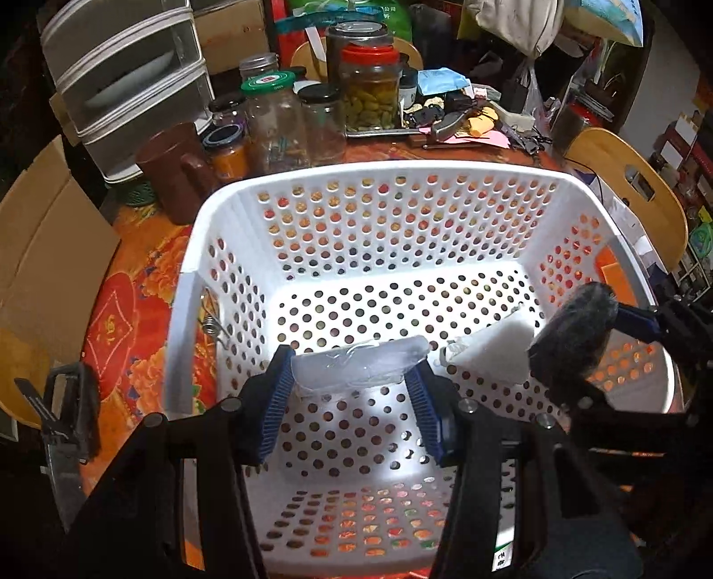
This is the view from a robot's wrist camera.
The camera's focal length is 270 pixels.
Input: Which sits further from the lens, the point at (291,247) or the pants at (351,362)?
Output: Not in frame
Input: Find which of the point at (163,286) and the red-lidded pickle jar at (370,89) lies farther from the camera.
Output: The red-lidded pickle jar at (370,89)
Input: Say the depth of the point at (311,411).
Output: Roughly 194 mm
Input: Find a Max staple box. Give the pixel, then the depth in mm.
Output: No Max staple box in this image
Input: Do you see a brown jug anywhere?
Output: Yes
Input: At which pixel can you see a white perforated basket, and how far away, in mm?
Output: (339,178), 167 mm
